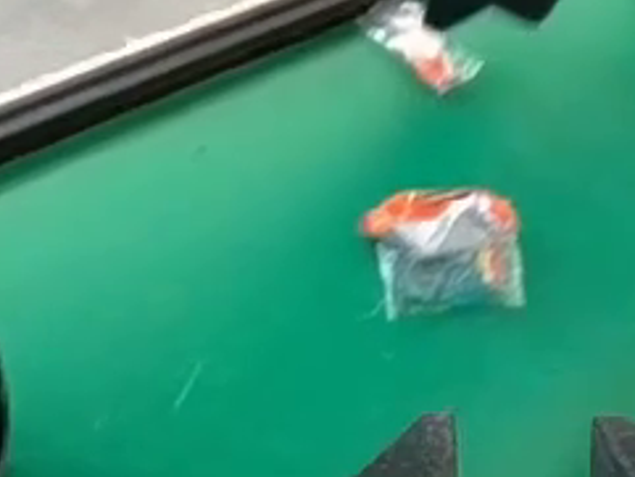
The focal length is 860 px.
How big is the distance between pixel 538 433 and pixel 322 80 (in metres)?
0.23

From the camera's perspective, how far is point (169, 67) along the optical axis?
471mm

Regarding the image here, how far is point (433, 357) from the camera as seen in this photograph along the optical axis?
1.314ft

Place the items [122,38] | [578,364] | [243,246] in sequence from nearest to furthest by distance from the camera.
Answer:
[578,364] < [243,246] < [122,38]

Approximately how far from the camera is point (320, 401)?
0.39 m

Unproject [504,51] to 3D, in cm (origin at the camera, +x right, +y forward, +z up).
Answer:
(11.3, 50.9, 11.2)

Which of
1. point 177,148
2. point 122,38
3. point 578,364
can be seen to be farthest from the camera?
point 122,38

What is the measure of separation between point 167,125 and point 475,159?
0.16 m

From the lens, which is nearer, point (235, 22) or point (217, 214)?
point (217, 214)

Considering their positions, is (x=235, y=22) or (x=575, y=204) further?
(x=235, y=22)

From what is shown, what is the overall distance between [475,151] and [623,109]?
10.0 centimetres

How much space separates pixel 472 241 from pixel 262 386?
0.12 metres

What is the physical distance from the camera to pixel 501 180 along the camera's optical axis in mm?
458

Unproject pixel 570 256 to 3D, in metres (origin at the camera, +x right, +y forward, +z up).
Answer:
(0.133, 0.434, -0.009)

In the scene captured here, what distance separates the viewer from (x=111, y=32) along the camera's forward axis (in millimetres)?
1614

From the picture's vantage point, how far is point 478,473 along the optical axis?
371 millimetres

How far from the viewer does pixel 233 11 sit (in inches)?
19.63

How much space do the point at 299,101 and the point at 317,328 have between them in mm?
138

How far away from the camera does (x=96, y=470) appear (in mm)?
369

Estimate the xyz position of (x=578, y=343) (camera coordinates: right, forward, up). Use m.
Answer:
(0.129, 0.406, -0.052)

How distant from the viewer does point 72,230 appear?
1.413 feet

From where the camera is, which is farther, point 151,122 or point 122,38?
point 122,38

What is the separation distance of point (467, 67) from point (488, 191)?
83 millimetres
